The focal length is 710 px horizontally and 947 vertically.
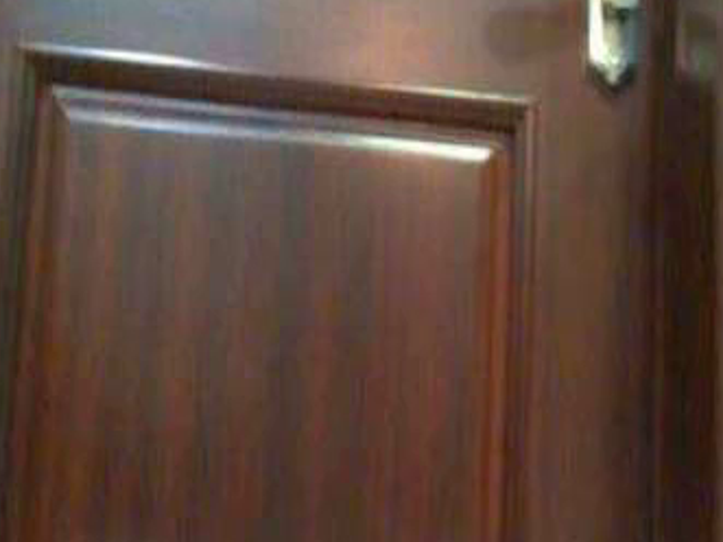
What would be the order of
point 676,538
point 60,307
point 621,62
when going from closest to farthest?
1. point 676,538
2. point 60,307
3. point 621,62

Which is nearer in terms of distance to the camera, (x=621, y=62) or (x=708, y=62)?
(x=708, y=62)

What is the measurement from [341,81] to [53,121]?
0.800ft

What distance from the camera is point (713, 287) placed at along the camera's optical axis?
21.00 inches

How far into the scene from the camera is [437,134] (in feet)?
2.082

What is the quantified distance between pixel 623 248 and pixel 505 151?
0.405 feet

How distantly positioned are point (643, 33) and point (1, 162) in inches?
22.18

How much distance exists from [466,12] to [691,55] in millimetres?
195

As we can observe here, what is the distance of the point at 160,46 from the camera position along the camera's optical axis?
0.631 m

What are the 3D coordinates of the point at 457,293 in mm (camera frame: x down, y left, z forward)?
(15, -85, 616)

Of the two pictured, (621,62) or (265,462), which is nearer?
(265,462)

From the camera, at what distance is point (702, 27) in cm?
58.7

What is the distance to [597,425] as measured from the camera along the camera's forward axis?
0.603 m

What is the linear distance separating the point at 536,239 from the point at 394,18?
0.194 m

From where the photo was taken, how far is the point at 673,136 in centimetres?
60.7

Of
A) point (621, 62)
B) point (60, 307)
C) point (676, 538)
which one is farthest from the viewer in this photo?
point (621, 62)

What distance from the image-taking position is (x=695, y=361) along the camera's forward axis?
546 millimetres

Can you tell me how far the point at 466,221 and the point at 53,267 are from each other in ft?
1.142

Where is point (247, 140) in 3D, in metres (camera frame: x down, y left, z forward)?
(-0.083, 0.096, 0.625)

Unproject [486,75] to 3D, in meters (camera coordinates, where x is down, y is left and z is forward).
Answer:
(-0.131, -0.113, 0.644)

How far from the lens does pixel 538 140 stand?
63.7cm

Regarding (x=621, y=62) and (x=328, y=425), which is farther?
(x=621, y=62)

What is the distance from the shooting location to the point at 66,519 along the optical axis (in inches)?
22.49
